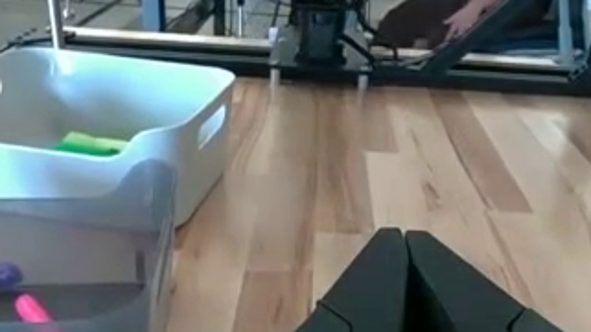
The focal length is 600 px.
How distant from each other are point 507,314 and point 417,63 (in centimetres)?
70.9

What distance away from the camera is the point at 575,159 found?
56.2 cm

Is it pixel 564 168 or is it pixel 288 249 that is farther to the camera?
pixel 564 168

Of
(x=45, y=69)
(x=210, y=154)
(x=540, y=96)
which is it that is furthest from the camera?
(x=540, y=96)

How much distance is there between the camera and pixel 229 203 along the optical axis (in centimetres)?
46.4

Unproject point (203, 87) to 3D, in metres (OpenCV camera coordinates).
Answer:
(-0.079, -0.069, 0.536)

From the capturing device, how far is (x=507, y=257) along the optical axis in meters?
0.41

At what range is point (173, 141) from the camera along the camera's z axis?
393 mm

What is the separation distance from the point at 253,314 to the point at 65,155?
0.566ft

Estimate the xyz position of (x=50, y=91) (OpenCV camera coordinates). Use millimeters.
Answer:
(-210, -65, 539)

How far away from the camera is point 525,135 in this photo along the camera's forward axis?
0.61 metres

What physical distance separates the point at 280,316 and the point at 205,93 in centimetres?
25.0

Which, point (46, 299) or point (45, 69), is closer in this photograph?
point (46, 299)

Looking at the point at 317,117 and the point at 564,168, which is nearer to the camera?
the point at 564,168

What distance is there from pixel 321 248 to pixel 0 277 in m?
0.19

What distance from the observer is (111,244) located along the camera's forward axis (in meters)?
0.36

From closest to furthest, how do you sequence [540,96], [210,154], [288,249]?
1. [288,249]
2. [210,154]
3. [540,96]

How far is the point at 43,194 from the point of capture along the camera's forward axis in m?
0.44

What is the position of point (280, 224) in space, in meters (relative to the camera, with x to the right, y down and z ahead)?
(-0.009, 0.042, 0.441)

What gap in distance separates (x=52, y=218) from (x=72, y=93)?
21.3 cm

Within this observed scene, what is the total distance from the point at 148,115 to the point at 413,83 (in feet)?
1.14

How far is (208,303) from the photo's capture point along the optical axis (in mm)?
360

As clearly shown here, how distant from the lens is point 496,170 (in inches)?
21.05
